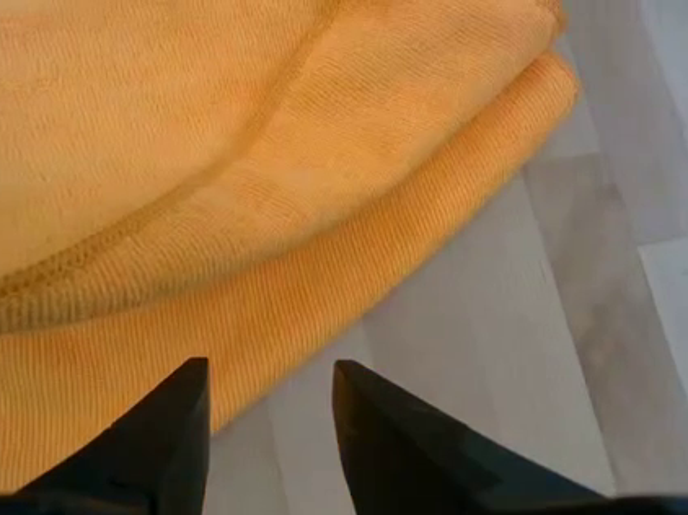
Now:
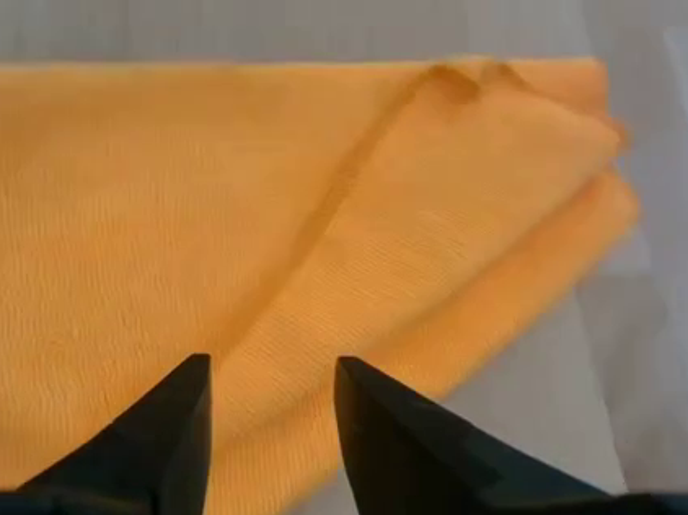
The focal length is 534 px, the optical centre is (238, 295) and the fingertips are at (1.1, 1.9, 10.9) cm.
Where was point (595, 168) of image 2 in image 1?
[535, 50]
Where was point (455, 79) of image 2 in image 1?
out of view
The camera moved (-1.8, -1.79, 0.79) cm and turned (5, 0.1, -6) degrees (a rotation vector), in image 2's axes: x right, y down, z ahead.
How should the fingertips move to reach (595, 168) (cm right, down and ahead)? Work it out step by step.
Same point in image 1: (535, 50)
Lens distortion: small
Without the rotation = (535, 50) rotated by (-5, -0.1, 6) degrees = (545, 135)
Parallax in x = 545 - 595 = -50 px
Pixels from centre = 545 - 238 = 307 px
Depth = (focal length · move right - pixels from centre · move ahead) / parallax = (534 · (-1.8) - 307 · 0.79) / (-50) = (-961.2 - 242.53) / (-50) = -1203.73 / (-50) = 24.1 cm
Right of the camera ≈ 16.4 cm
Down from the camera ≈ -5.8 cm
Offset = (right, down, depth) - fingertips = (16.4, -5.8, 24.1) - (1.1, 1.9, 10.9) = (15.3, -7.7, 13.2) cm
Would closing now pinch that exact spot? no
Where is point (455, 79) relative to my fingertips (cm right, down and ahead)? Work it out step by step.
Same point in image 1: out of view, so can't triangulate
Depth ≈ 23.5 cm
Right of the camera ≈ 9.7 cm
Down from the camera ≈ -9.6 cm
Offset = (right, down, depth) - fingertips = (9.7, -9.6, 23.5) - (1.1, 1.9, 10.9) = (8.6, -11.5, 12.6) cm
Would closing now pinch that exact spot? no
